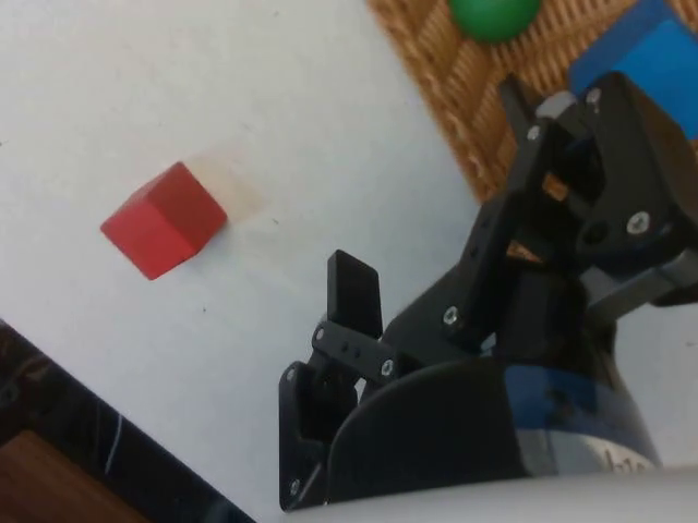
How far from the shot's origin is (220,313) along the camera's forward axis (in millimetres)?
518

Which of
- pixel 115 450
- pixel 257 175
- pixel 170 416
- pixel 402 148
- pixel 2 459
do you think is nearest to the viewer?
pixel 402 148

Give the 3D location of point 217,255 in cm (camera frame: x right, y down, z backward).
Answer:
(-9.7, -1.3, -48.4)

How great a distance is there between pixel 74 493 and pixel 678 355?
0.684m

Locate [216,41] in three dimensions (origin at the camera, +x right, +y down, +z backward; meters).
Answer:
(-0.078, -0.135, -0.388)

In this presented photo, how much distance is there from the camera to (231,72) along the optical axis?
39.7 centimetres

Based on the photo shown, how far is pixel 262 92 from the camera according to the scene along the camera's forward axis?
15.75 inches

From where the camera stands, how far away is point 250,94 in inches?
15.85

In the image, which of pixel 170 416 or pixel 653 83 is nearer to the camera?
pixel 653 83

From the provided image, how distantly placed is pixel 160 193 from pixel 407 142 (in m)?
0.156

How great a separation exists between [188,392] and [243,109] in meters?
0.282

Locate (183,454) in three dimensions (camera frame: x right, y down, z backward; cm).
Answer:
(-16.1, 17.5, -64.2)

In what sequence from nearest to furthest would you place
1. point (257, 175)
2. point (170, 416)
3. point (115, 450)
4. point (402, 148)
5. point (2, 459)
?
point (402, 148), point (257, 175), point (170, 416), point (2, 459), point (115, 450)

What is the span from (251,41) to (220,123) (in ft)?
0.191

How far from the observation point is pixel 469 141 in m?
0.317

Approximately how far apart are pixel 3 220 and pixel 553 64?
0.414 metres

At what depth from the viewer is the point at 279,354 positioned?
0.529 meters

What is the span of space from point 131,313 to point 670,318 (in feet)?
1.310

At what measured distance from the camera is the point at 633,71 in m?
0.282

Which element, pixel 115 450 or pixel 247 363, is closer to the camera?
pixel 247 363

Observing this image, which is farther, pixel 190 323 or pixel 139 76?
pixel 190 323

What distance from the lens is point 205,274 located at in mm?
497

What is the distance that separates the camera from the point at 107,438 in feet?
4.015
